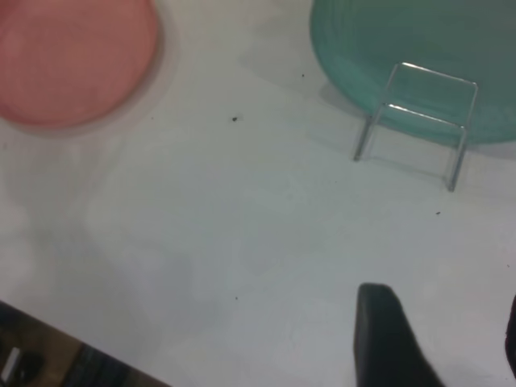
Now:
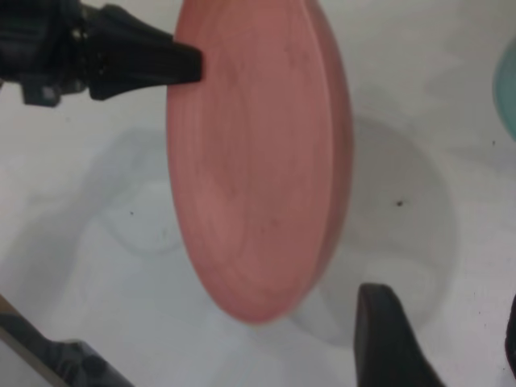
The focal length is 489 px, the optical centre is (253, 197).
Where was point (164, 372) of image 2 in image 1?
[13, 277]
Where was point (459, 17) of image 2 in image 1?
out of view
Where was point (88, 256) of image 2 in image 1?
out of view
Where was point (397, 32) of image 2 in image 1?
out of view
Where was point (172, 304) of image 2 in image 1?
[18, 217]
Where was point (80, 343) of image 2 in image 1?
out of view
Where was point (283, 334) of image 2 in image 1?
[134, 233]
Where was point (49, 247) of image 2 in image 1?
out of view
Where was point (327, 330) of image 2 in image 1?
[173, 227]
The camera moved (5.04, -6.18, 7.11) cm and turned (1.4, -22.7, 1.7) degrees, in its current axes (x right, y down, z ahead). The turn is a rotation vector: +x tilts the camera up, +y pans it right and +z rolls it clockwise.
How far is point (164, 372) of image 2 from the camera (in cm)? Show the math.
Same point in image 1: (13, 277)
Lens distortion: small
Without the rotation = (13, 277) rotated by (-1.4, 22.7, -1.7) degrees = (225, 284)
Parallax in y = 284 - 372 = -88 px
Pixels from centre = 284 - 197 = 87 px
Depth = (focal length * move down - pixels from centre * move ahead) / parallax = (489 * (-6.18) - 87 * 7.11) / (-88) = (-3022.02 - 618.57) / (-88) = -3640.59 / (-88) = 41.4 cm
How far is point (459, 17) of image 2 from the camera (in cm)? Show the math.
Same point in image 1: out of view, so can't triangulate
Estimated depth ≈ 40.1 cm
